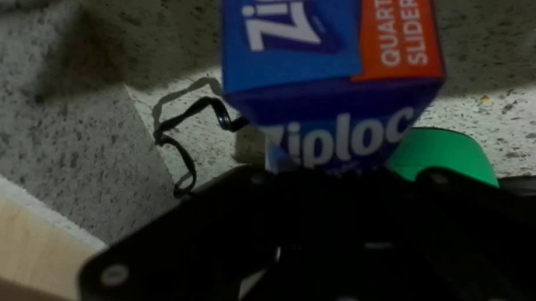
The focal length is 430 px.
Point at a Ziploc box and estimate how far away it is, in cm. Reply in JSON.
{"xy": [335, 69], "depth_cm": 9.4}
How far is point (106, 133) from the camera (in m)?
0.29
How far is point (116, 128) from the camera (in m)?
0.31
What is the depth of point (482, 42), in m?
0.22
